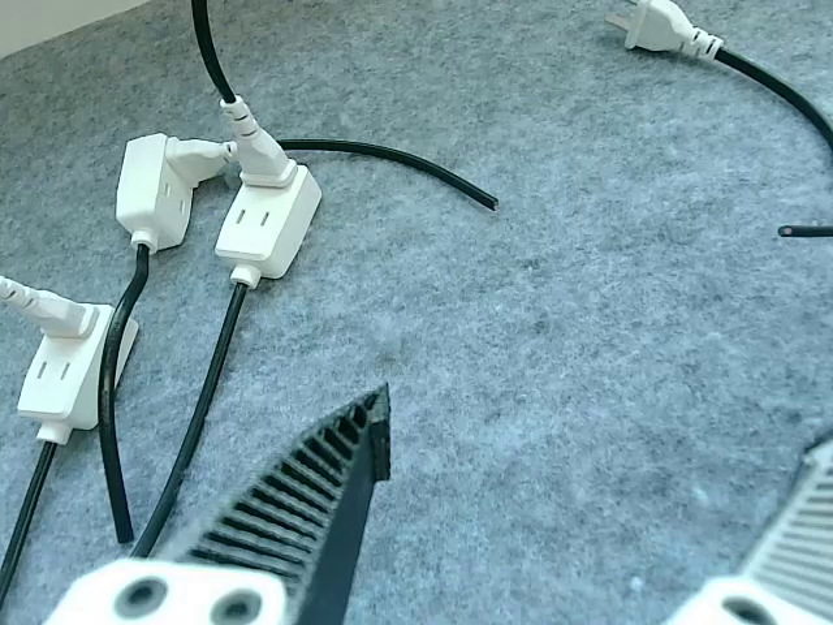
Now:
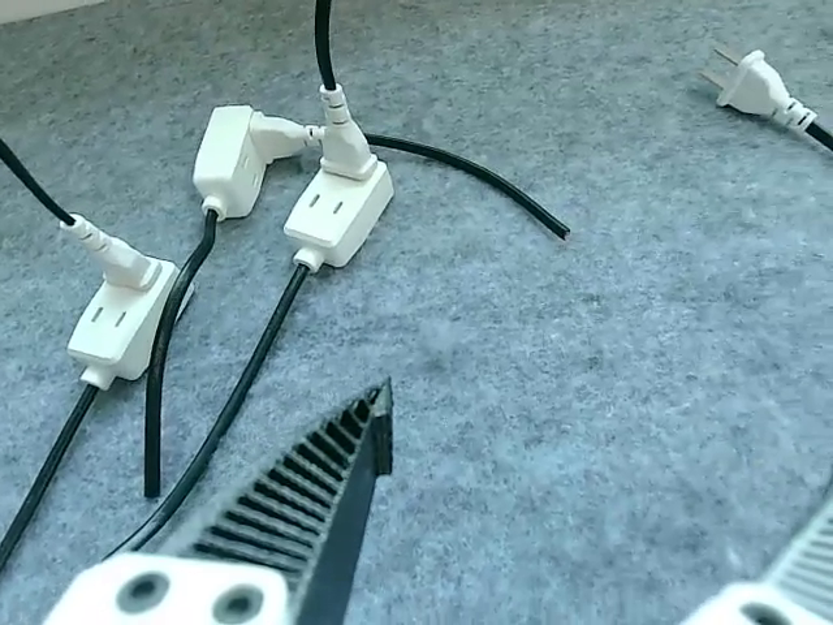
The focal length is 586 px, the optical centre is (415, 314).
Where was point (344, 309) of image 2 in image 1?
[289, 319]
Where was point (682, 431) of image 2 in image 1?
[635, 379]
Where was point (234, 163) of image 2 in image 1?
[155, 193]
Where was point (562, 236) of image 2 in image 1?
[492, 207]
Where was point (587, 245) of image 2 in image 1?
[519, 211]
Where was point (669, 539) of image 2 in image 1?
[637, 488]
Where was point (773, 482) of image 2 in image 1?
[729, 412]
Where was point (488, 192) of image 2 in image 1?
[415, 176]
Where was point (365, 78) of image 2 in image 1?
[278, 85]
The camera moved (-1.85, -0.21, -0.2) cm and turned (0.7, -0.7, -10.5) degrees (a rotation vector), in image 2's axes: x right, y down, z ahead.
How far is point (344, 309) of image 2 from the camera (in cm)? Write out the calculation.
In image 1: (289, 319)
Lens distortion: small
With the camera's turn undone = (289, 319) rotated by (-0.7, 0.7, 10.5) degrees = (297, 304)
Shift in x = 297 - 344 = -47 px
Pixels from centre = 297 - 415 = -118 px
Depth = (focal length * move right - pixels from centre * move ahead) / shift = (586 * (-1.85) - (-118) * (-0.2)) / (-47) = (-1084.1 - 23.6) / (-47) = -1107.7 / (-47) = 23.6 cm
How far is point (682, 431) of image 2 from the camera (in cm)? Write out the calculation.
In image 1: (635, 379)
Lens distortion: small
With the camera's turn undone = (635, 379) rotated by (-0.7, 0.7, 10.5) degrees = (627, 426)
Shift in x = 627 - 682 = -55 px
Pixels from centre = 627 - 415 = 212 px
Depth = (focal length * move right - pixels from centre * move ahead) / shift = (586 * (-1.85) - 212 * (-0.2)) / (-55) = (-1084.1 - (-42.4)) / (-55) = -1041.7 / (-55) = 18.9 cm
